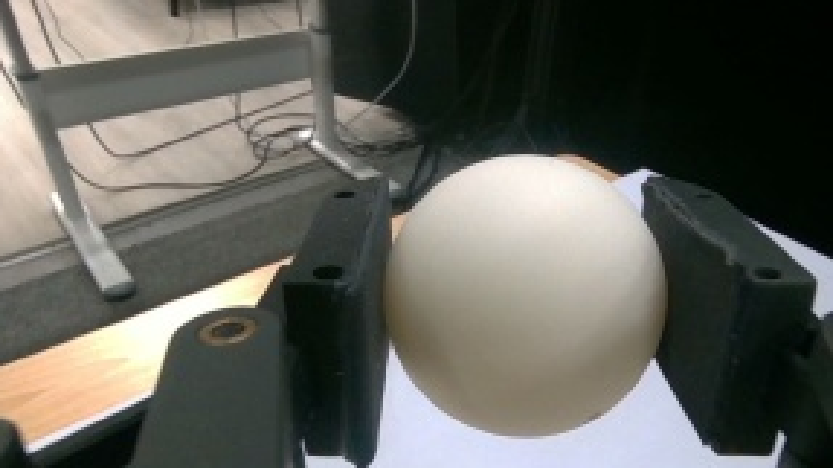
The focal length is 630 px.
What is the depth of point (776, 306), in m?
0.081
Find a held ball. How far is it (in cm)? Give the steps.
Position in the image: (526, 295)
Endpoints: (387, 296), (666, 296)
Apparent size = 666 - 387 = 279 px
Actual size: about 4.5 cm
Distance = focal length * actual size / apparent size = 630 * 4.5 / 279 = 10.2 cm
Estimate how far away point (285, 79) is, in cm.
191.0
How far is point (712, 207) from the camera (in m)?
0.100
